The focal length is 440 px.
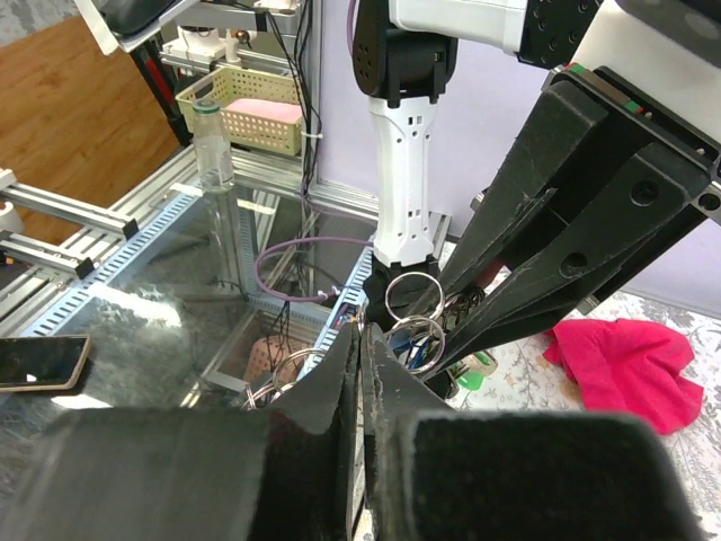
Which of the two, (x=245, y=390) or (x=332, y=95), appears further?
(x=332, y=95)

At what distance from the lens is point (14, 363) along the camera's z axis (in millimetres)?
554

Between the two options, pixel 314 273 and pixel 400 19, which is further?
pixel 314 273

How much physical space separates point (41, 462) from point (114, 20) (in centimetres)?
64.9

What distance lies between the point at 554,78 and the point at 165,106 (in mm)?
1692

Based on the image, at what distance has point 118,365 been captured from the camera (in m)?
0.579

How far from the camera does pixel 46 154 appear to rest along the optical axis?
1772 mm

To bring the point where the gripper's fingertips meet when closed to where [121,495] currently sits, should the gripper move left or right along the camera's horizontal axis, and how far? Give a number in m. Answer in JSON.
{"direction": "left", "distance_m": 0.016}

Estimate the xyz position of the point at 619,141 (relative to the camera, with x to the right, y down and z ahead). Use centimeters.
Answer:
(8.4, -4.4, 14.4)

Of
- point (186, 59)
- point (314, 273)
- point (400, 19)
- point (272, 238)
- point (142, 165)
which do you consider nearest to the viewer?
point (400, 19)

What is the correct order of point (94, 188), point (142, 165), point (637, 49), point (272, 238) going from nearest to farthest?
point (637, 49) → point (272, 238) → point (94, 188) → point (142, 165)

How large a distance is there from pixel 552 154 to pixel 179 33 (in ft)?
4.658

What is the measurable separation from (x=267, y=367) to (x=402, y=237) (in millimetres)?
260

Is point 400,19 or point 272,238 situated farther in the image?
point 272,238

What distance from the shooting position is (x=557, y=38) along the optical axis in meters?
0.237

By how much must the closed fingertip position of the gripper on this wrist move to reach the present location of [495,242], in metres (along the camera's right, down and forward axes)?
(0.051, -0.031, 0.020)

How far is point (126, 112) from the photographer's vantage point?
6.924 feet

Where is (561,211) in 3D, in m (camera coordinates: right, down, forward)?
(0.076, -0.025, 0.169)

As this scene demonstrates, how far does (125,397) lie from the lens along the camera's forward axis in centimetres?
54.9

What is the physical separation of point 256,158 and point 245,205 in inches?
6.39

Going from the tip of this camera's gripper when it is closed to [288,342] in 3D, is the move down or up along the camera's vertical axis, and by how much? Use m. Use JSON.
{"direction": "down", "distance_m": 0.077}

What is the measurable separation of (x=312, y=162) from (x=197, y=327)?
1.312ft

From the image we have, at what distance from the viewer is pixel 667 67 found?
0.135m

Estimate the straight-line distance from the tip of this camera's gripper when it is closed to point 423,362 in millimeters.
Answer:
40

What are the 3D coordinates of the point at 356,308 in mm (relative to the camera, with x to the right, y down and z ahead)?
(-12, 51, 691)

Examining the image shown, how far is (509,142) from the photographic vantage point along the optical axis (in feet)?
2.432

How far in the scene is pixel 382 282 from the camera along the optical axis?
0.558 metres
